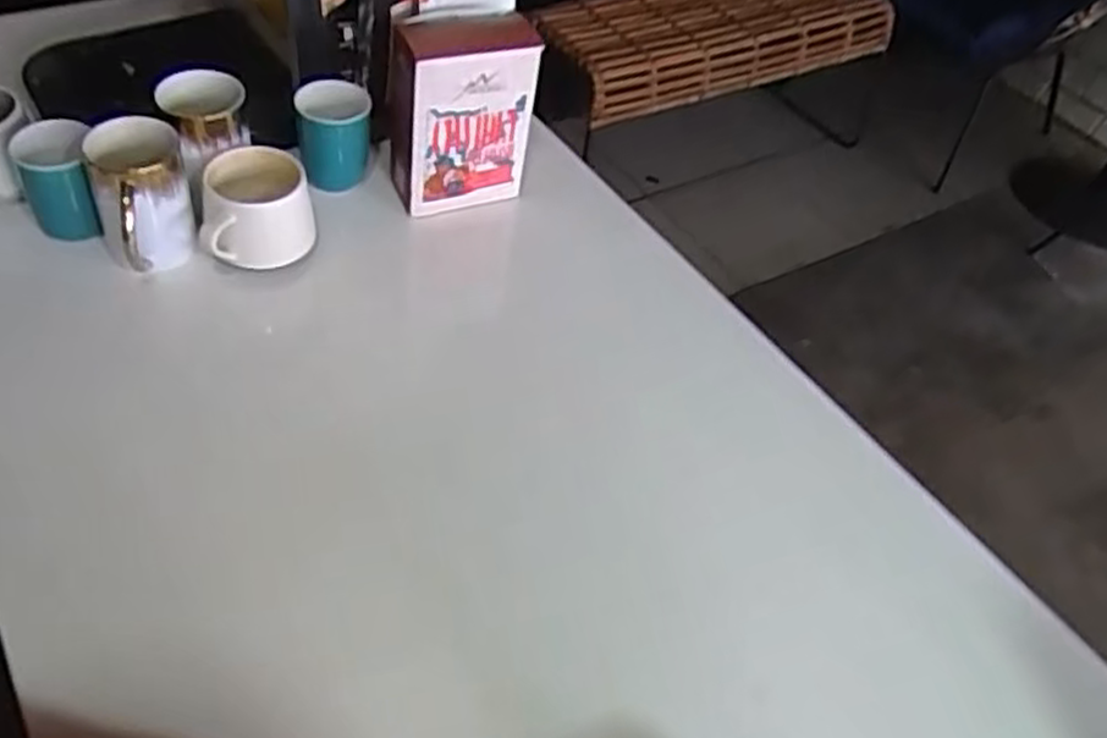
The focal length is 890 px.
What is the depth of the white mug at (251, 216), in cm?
73.7
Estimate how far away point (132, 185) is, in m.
0.679
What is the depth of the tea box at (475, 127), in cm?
78.7
